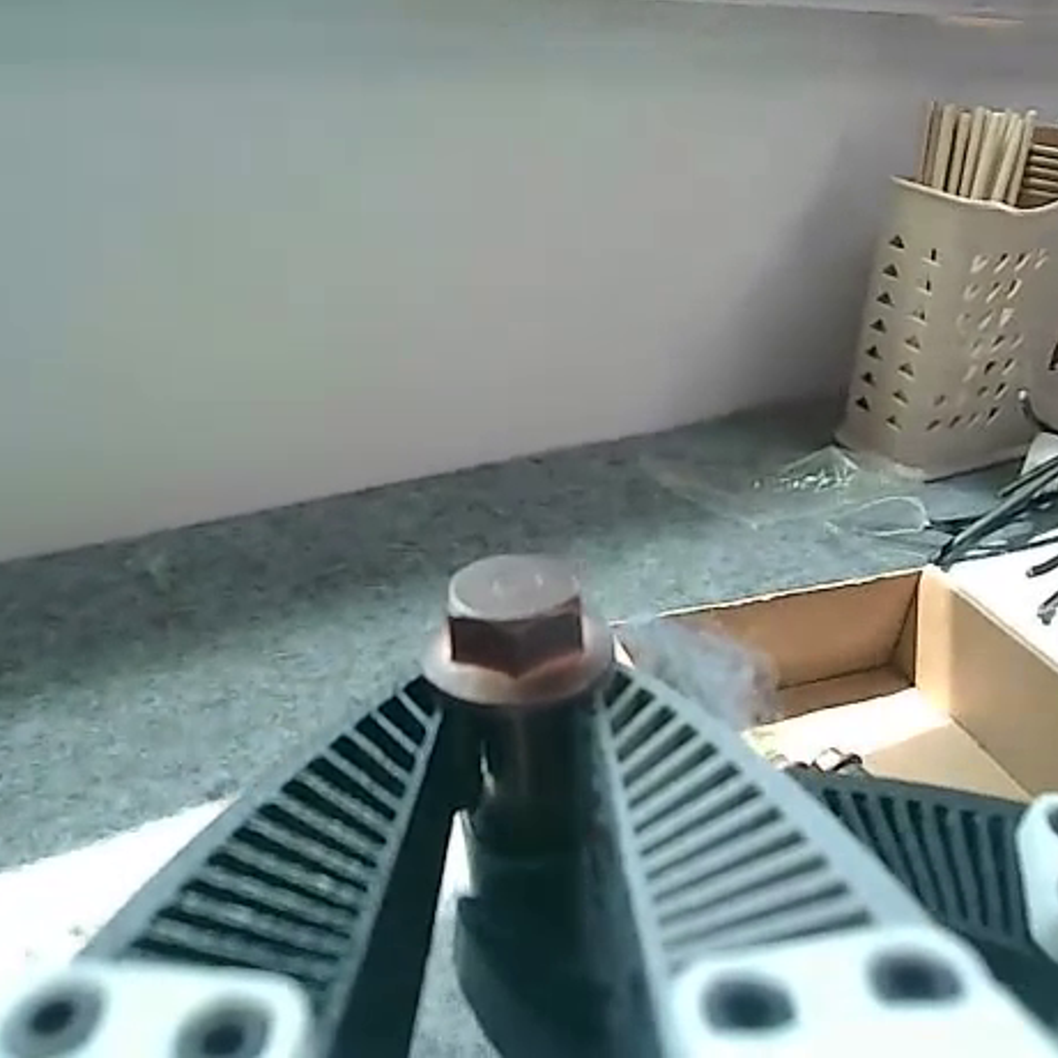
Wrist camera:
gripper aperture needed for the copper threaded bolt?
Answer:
0.6 inches
